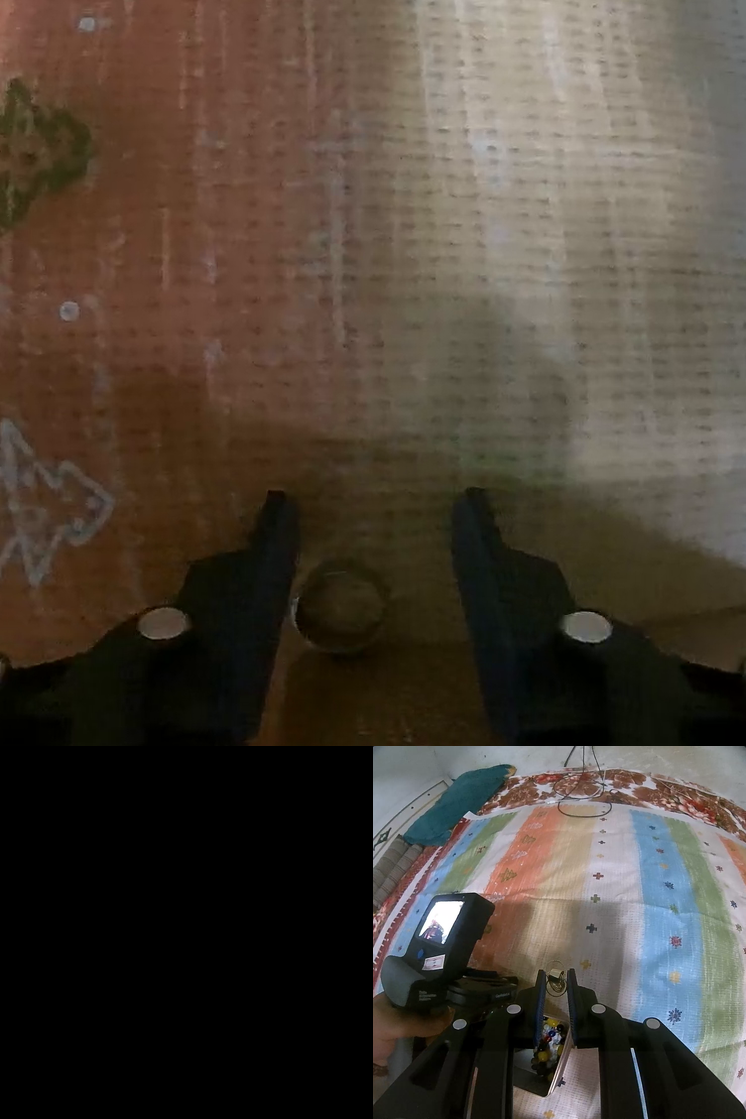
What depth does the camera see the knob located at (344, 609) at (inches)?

Approximately 4.6 in.

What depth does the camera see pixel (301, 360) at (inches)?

Approximately 4.5 in.

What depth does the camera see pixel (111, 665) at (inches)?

Approximately 2.8 in.

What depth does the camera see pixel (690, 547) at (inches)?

Approximately 4.9 in.

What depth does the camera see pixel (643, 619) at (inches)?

Approximately 4.9 in.

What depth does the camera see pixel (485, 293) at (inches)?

Approximately 4.7 in.

